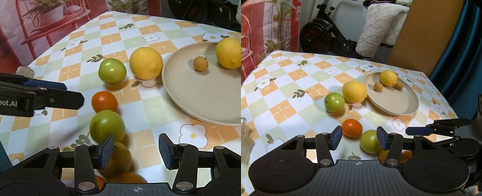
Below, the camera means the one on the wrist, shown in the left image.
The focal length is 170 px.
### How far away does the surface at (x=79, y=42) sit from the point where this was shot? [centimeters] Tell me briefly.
Somewhere near 47.1 cm.

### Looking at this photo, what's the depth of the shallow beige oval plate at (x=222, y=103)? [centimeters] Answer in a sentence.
The shallow beige oval plate at (x=222, y=103) sits about 21.4 cm away.

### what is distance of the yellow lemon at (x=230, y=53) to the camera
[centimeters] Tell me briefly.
Roughly 22.0 cm from the viewpoint.

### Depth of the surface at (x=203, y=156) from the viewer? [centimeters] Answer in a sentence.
The depth is 8.4 cm.

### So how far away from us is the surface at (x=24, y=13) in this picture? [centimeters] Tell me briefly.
74.2 cm, roughly.

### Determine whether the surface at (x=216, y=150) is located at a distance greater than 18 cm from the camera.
Nope

